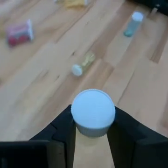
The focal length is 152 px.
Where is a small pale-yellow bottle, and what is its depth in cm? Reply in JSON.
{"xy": [92, 114], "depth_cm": 8.6}
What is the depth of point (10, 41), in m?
0.357
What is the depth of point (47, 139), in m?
0.060
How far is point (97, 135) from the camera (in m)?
0.087
